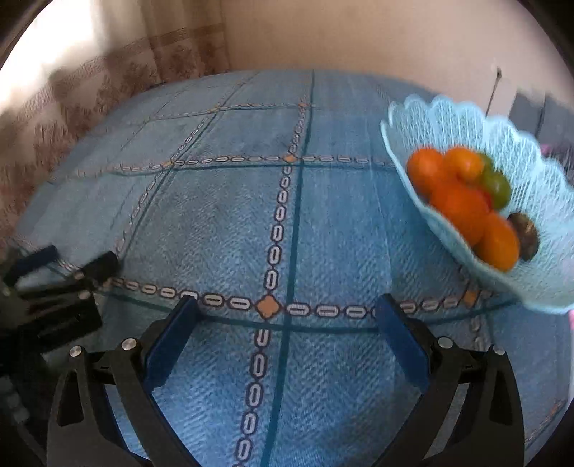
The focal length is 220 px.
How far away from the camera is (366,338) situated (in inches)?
3.99

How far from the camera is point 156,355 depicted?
6.2 cm

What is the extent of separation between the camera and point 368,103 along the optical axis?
25.7cm

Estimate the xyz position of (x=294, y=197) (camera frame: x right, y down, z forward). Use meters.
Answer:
(0.008, -0.029, 0.160)

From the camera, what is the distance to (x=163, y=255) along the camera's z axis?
136 mm

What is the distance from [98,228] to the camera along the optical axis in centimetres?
15.4

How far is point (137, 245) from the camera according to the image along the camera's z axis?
0.14 m

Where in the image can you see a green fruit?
(497, 186)

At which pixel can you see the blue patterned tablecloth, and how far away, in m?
(221,223), 0.150 m

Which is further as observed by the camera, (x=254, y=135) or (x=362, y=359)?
(x=254, y=135)

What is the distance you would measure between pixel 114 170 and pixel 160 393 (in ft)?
0.81

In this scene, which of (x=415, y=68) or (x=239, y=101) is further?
(x=415, y=68)

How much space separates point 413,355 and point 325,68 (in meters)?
1.20

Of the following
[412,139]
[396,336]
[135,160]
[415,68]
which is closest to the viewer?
[396,336]

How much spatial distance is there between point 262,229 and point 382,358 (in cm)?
10.7

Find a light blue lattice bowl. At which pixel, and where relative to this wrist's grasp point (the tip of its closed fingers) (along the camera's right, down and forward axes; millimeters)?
(451, 118), offset (173, -159, 26)

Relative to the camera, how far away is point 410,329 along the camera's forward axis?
0.237 feet

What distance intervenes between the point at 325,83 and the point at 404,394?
436mm

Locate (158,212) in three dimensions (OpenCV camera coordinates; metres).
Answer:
(-0.103, -0.019, 0.160)

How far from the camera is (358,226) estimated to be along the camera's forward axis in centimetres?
14.1
